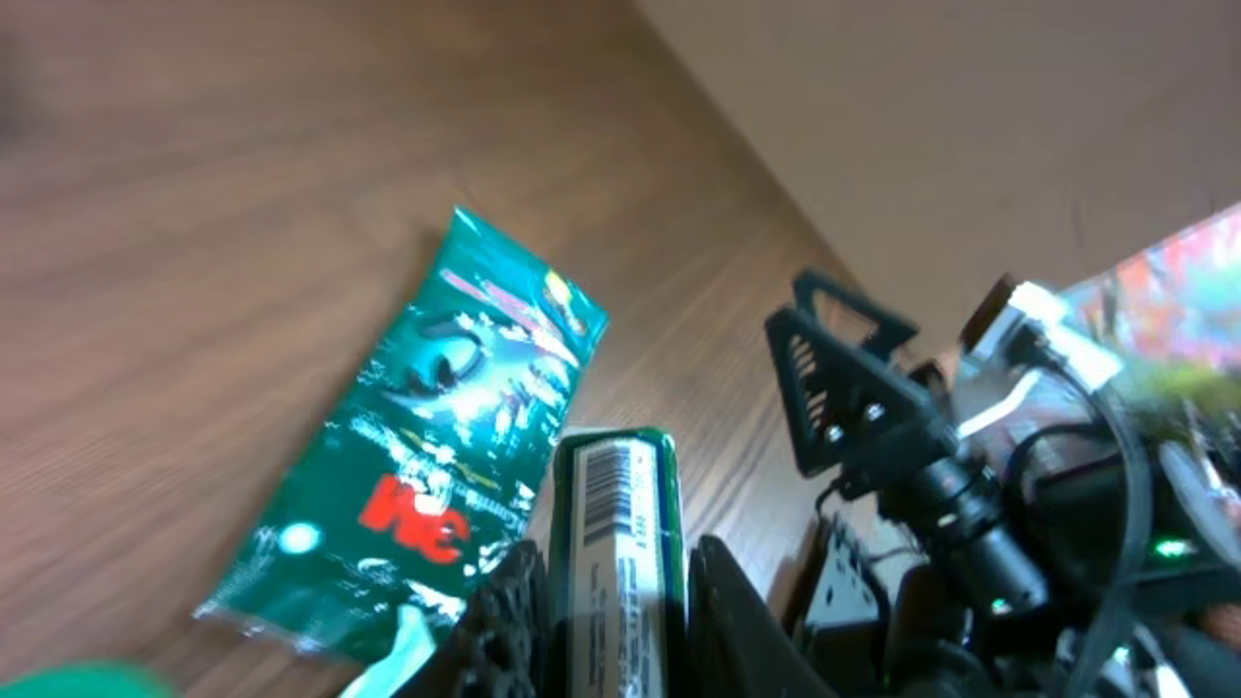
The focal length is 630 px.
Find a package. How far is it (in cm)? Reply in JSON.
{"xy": [390, 526], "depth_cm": 33.4}
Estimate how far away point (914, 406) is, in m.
0.28
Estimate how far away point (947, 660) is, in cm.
34.6
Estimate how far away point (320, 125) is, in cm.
43.8
